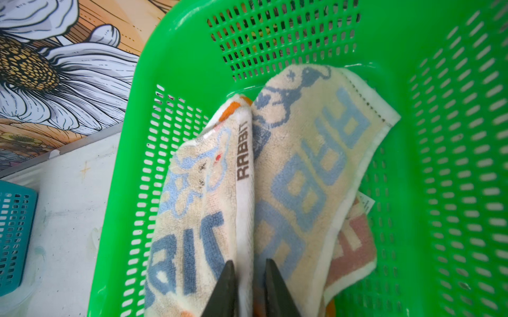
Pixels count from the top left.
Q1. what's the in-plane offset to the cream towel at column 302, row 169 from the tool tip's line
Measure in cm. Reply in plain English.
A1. Move the gripper 3.6 cm to the right and 3.5 cm up.

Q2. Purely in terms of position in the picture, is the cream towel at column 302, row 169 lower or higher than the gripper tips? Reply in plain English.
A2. In the picture, the cream towel at column 302, row 169 appears higher than the gripper tips.

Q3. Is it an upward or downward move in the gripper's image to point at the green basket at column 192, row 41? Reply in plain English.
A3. Up, as the camera sees it.

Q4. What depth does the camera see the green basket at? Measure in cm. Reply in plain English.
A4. Estimated at 17.5 cm.

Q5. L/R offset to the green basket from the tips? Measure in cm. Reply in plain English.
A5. 5.4 cm to the left or so.

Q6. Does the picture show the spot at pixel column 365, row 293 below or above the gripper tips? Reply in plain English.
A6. In the picture, the spot at pixel column 365, row 293 is below the gripper tips.

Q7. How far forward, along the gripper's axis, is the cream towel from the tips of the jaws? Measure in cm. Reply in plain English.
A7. Roughly 4.0 cm.

